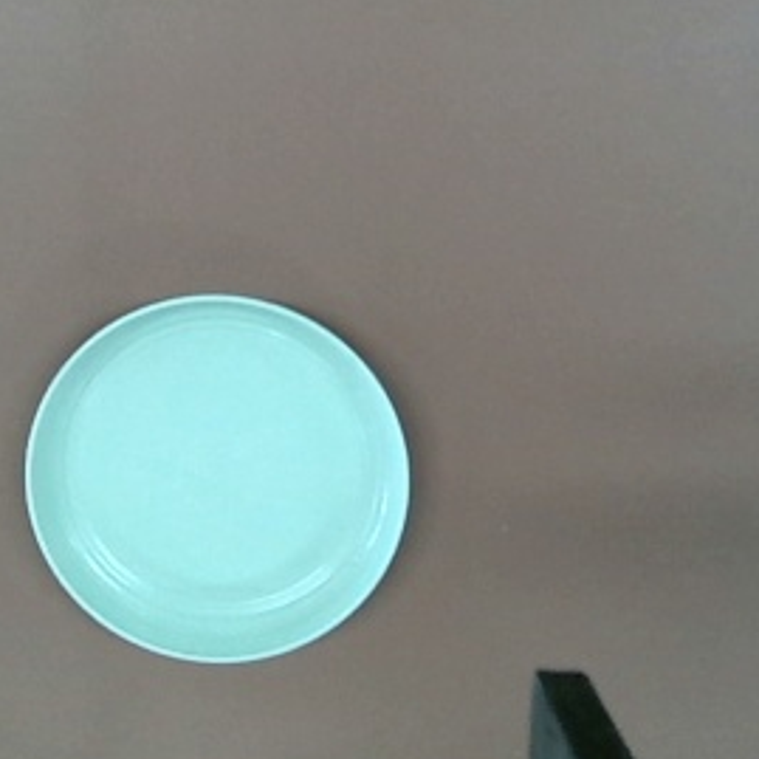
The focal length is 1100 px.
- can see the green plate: yes
